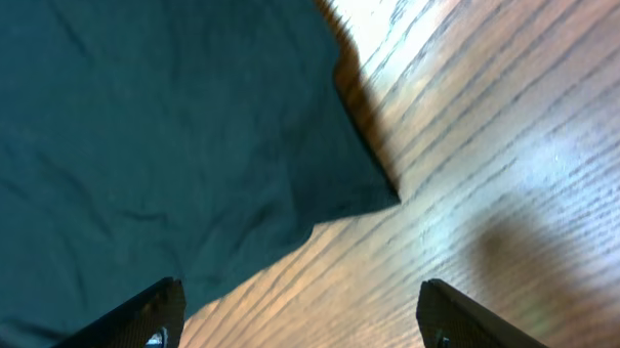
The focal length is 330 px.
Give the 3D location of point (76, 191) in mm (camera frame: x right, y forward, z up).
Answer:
(-157, 216, -12)

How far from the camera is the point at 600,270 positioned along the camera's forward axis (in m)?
0.157

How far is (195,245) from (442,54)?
0.181 m

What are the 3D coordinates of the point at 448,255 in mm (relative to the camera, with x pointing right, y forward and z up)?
(73, 176, -43)

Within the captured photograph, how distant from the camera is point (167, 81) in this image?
0.584 ft

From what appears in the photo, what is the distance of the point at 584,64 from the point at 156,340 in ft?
0.564

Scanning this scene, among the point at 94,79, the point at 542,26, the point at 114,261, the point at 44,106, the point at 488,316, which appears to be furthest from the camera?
the point at 114,261

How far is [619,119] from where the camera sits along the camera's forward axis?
0.133m

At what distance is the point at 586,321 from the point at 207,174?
0.698 ft

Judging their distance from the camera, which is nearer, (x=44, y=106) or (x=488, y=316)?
(x=488, y=316)

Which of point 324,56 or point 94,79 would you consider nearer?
point 324,56

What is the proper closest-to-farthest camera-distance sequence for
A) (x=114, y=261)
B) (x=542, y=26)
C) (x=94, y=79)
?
(x=542, y=26), (x=94, y=79), (x=114, y=261)

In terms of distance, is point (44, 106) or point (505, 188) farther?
point (44, 106)

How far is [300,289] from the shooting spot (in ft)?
0.704

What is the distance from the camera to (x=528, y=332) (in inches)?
7.10

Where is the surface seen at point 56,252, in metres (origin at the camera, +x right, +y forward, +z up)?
(-0.196, 0.249, -0.061)

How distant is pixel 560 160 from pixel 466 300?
0.103 meters

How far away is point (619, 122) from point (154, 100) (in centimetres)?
21.6

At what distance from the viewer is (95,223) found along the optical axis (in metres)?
0.225

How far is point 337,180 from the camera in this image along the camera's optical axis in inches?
6.80

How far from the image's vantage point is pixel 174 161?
0.637 ft

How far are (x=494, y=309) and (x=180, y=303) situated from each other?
16.6 centimetres

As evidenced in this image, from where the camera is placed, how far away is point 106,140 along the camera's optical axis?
19.7cm
